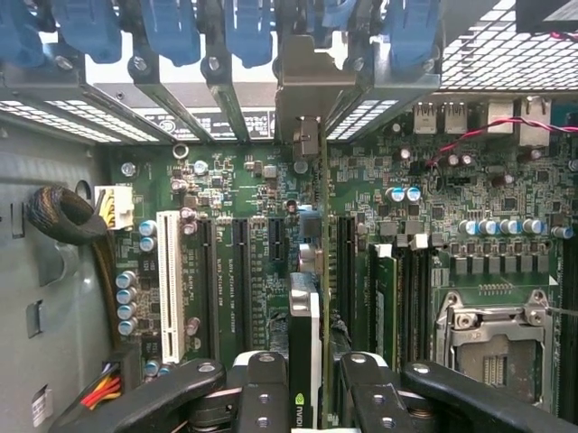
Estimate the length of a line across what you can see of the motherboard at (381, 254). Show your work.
Physical size ≈ 27.6 cm
Edges: (115, 234), (563, 269)
Apparent size = √((563 - 115)² + (269 - 234)²) = 449 px
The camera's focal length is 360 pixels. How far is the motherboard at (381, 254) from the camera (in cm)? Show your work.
Depth = focal length × physical size / apparent size = 360 × 27.6 / 449 = 22.1 cm
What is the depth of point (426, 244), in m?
0.198
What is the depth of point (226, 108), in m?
0.130
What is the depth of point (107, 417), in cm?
7.7
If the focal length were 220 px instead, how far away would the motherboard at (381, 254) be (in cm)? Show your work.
Depth = focal length × physical size / apparent size = 220 × 27.6 / 449 = 13.5 cm
